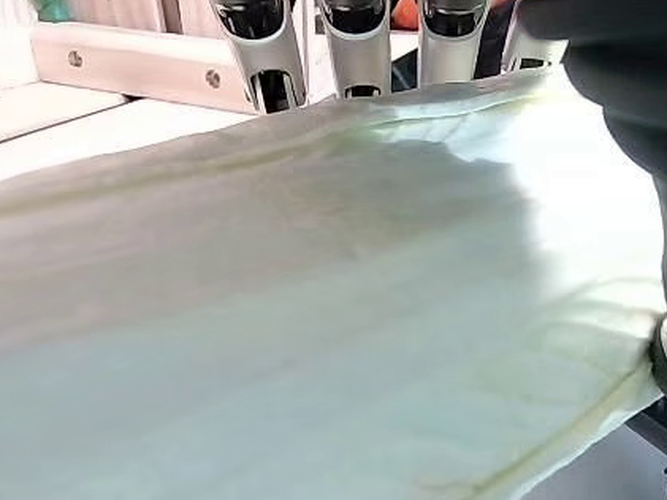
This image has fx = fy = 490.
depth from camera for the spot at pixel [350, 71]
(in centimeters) ~12.7 centimeters
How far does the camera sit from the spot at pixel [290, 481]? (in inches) ~3.6 inches
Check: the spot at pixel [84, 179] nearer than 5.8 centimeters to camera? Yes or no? no
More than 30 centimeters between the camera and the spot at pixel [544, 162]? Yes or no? no
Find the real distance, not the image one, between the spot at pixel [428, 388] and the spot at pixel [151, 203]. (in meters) ~0.074 meters
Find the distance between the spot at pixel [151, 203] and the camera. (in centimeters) ~11.9 centimeters
